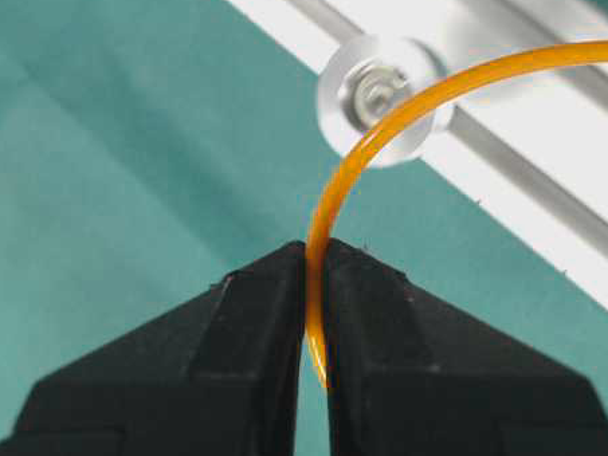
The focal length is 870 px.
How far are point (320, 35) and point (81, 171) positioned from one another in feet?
0.416

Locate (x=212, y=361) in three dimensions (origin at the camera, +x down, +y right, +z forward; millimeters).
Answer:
(13, -9, 88)

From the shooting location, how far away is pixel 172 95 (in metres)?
0.304

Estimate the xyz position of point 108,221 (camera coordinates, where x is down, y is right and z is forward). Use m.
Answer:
(-0.002, -0.074, 0.330)

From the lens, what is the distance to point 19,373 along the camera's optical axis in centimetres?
37.2

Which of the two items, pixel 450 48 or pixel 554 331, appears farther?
pixel 554 331

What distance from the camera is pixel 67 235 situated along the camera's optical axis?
1.112ft

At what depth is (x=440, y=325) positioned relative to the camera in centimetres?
9.9

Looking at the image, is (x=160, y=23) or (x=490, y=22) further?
(x=160, y=23)

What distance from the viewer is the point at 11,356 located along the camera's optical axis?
1.216 feet

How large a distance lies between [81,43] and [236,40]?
64mm

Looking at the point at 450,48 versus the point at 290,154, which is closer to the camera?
the point at 450,48

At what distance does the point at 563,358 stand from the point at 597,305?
2.1 cm

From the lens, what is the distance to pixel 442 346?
0.302 ft

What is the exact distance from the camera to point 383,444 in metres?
0.074

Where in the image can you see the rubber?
(452, 82)

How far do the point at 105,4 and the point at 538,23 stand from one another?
6.18 inches

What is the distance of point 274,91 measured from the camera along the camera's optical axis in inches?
11.31
